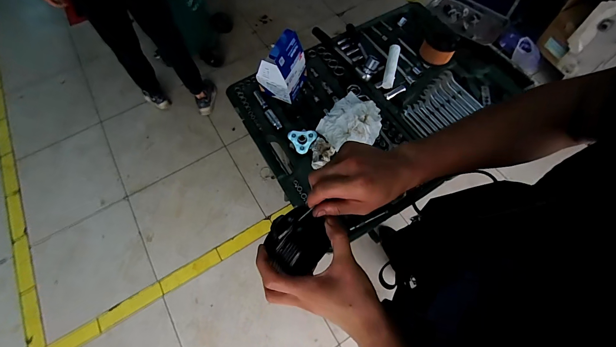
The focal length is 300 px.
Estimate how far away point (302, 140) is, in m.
0.740
